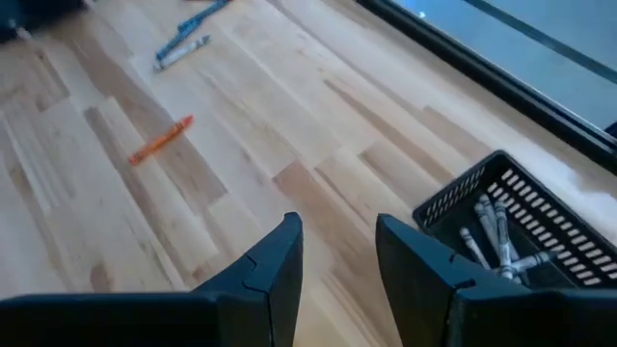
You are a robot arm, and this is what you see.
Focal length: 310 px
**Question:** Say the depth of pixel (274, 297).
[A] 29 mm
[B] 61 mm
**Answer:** [B] 61 mm

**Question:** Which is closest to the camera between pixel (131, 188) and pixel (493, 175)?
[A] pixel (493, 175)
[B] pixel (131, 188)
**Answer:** [A] pixel (493, 175)

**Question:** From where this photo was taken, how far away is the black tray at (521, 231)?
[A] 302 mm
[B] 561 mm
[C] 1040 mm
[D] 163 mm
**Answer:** [A] 302 mm

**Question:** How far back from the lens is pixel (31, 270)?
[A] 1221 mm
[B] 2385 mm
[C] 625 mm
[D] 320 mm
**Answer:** [D] 320 mm

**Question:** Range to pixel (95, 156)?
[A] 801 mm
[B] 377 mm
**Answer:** [B] 377 mm

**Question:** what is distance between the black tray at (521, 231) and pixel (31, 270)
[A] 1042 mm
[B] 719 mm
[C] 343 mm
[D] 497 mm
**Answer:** [D] 497 mm

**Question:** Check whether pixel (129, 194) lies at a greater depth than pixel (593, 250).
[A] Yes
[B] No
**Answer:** [A] Yes

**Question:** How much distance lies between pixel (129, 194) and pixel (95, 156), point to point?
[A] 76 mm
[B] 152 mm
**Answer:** [A] 76 mm

